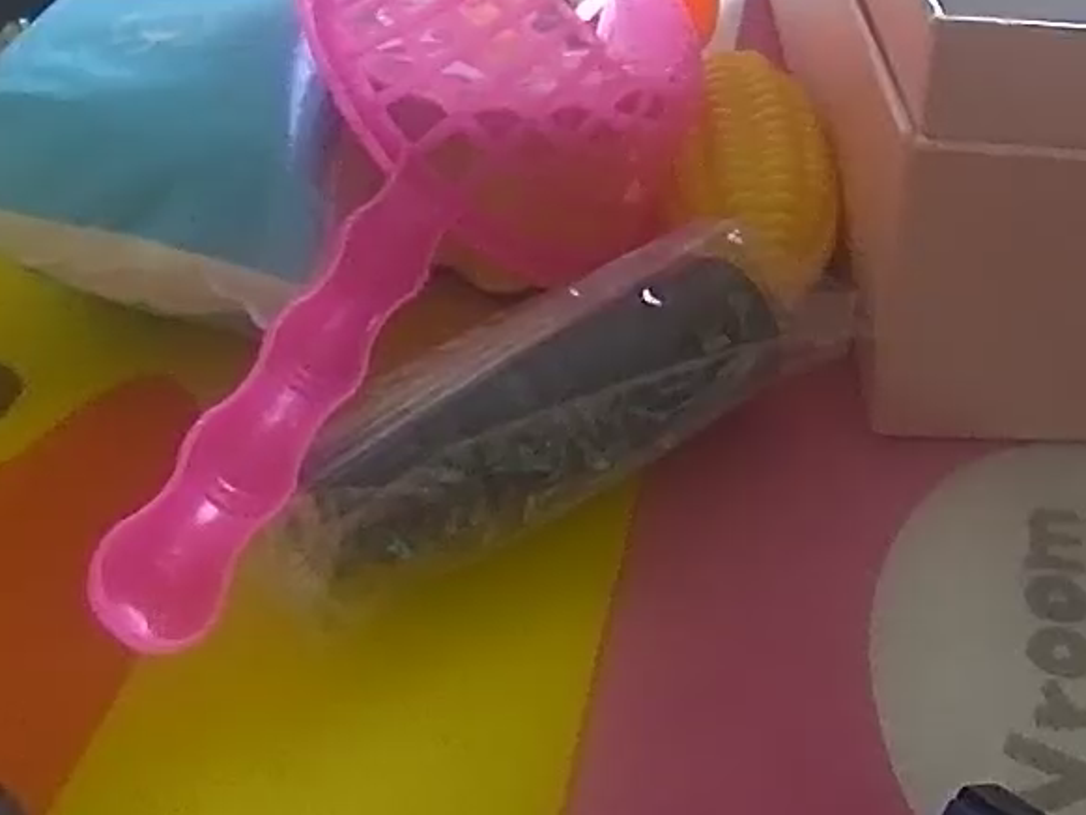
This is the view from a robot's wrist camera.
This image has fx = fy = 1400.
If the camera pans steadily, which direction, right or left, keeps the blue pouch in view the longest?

Left

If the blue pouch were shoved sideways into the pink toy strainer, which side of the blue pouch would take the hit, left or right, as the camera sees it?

Right

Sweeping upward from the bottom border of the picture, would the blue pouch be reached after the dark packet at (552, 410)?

Yes

